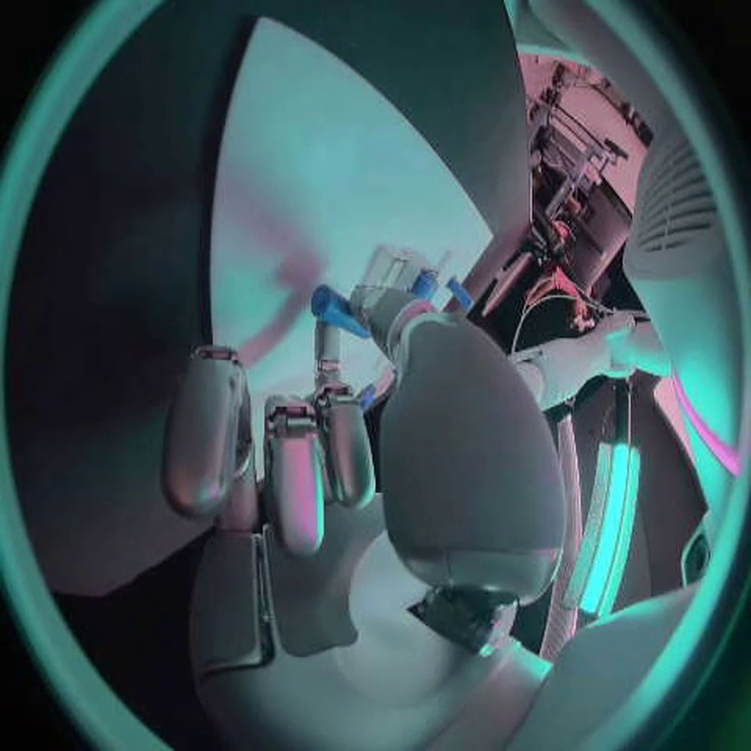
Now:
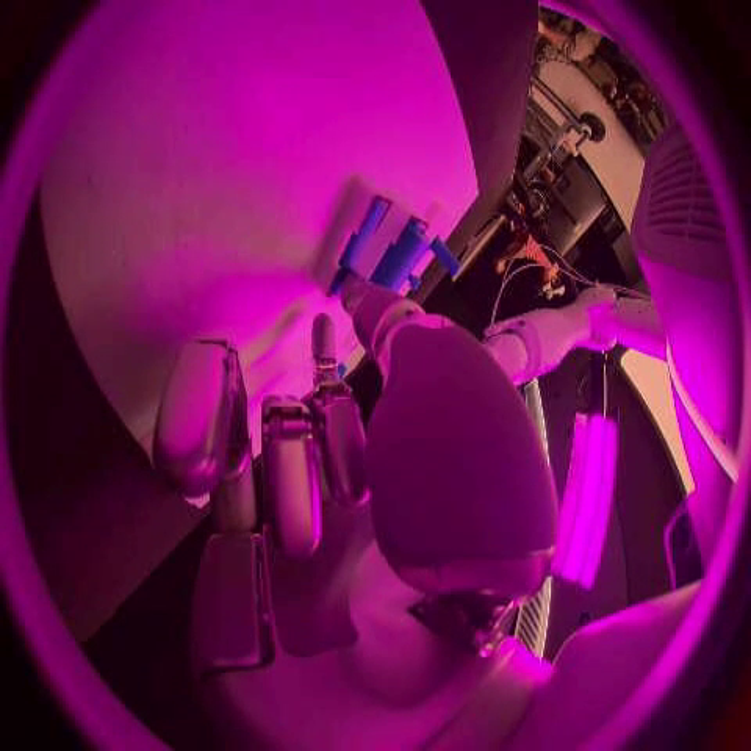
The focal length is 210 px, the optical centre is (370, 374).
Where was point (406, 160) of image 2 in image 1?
[417, 228]
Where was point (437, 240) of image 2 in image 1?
[453, 281]
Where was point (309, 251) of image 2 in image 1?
[350, 294]
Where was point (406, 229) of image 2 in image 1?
[418, 278]
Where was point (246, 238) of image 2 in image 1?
[314, 285]
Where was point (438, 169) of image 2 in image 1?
[446, 228]
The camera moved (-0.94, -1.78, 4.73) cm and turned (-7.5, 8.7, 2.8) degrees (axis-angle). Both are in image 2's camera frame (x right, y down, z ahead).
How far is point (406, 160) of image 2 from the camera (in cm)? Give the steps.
Same point in image 1: (417, 228)
Lens distortion: too large to triangulate
Estimated depth ~ 9.6 cm
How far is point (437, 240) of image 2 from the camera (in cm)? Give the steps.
Same point in image 1: (453, 281)
Lens distortion: too large to triangulate
Estimated depth ~ 21.8 cm
